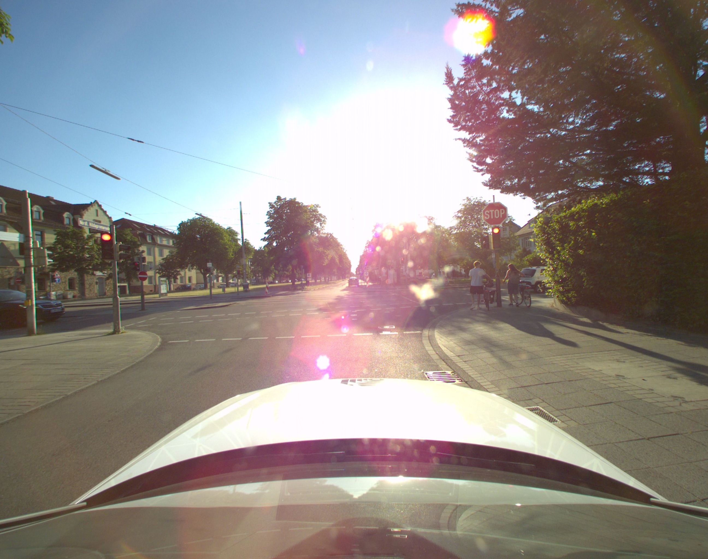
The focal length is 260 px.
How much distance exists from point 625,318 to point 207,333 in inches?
422

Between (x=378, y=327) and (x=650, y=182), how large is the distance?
660 centimetres

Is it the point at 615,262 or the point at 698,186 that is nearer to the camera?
the point at 698,186

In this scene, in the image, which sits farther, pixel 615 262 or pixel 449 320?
pixel 449 320

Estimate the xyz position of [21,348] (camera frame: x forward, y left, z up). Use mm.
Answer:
(6279, 7995, -1654)

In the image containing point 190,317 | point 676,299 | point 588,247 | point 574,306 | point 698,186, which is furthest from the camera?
point 190,317

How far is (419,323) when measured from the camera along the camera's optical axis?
843 cm

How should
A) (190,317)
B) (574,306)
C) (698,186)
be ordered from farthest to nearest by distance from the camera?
(190,317), (574,306), (698,186)

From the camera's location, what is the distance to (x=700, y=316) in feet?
15.2

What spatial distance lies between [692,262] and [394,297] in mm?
12891

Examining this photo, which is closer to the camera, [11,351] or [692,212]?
[692,212]

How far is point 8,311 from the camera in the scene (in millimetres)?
11064

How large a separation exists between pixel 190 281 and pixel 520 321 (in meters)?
86.3

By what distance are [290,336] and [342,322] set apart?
7.80ft

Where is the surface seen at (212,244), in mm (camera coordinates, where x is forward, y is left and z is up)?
(56283, 31085, 6988)

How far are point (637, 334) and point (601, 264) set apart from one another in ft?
5.78

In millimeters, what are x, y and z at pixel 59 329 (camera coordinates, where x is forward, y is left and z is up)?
(10371, 11732, -2001)

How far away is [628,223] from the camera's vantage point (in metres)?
5.43

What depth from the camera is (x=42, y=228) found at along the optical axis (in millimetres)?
40157

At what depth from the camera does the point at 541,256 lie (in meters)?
9.23

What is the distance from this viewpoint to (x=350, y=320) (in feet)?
31.0

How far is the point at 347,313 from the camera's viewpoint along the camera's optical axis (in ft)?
36.3

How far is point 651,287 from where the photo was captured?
17.3ft
